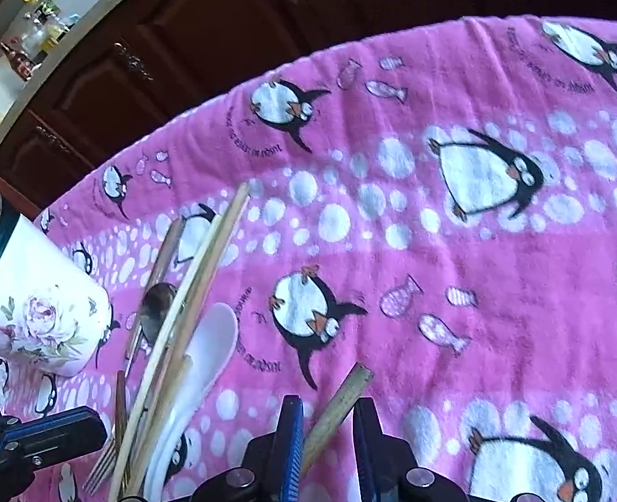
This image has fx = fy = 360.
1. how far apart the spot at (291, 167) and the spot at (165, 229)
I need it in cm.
About 12.2 centimeters.
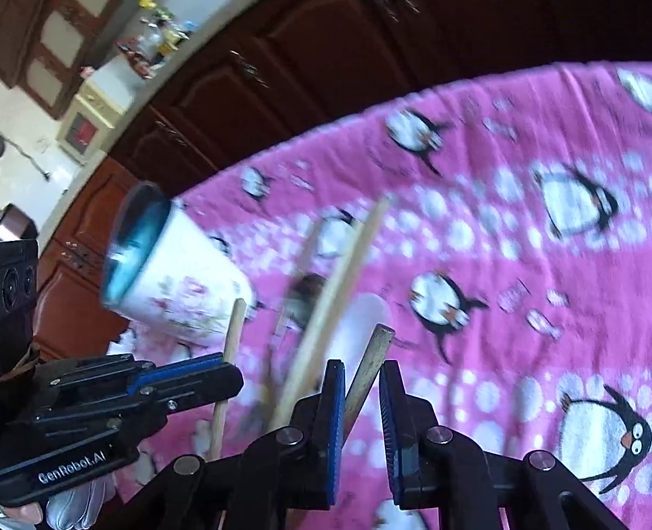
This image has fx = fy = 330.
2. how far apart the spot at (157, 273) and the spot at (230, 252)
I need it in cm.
About 14.9 centimeters.
